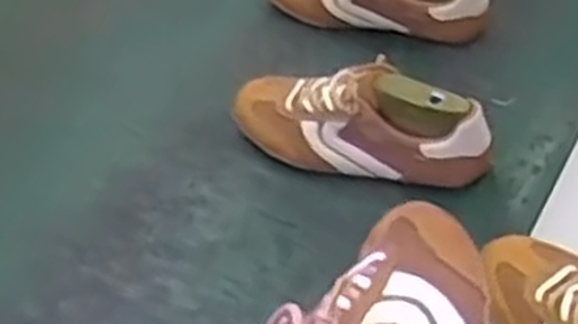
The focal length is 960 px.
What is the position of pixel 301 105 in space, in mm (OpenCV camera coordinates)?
(12, -52, 870)

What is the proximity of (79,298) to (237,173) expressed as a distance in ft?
0.563

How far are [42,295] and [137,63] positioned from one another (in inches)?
11.14

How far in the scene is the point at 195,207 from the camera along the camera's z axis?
875mm

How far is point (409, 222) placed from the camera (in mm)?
475

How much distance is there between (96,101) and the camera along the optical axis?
99.1cm

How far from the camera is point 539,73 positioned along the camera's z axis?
0.922 meters

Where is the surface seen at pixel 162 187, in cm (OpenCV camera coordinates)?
(-11.3, 2.2, 89.6)

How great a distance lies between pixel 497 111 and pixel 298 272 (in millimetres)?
238

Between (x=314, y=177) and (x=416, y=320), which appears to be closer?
(x=416, y=320)

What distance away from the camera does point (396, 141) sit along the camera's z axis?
81.7cm

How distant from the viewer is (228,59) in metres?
1.021

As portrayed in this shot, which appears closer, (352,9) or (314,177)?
(314,177)

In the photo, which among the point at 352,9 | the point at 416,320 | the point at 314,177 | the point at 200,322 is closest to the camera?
the point at 416,320

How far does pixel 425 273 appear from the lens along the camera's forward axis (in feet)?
1.414

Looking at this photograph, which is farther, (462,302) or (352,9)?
(352,9)

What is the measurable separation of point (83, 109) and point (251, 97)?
7.41 inches

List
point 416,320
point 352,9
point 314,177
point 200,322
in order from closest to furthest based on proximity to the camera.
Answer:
1. point 416,320
2. point 200,322
3. point 314,177
4. point 352,9

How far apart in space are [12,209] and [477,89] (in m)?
0.440

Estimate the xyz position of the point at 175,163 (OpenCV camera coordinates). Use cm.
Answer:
(-10.3, 0.1, 91.4)

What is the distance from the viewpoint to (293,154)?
88.1 cm

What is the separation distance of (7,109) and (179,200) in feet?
0.765

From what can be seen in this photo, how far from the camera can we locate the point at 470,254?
1.470ft
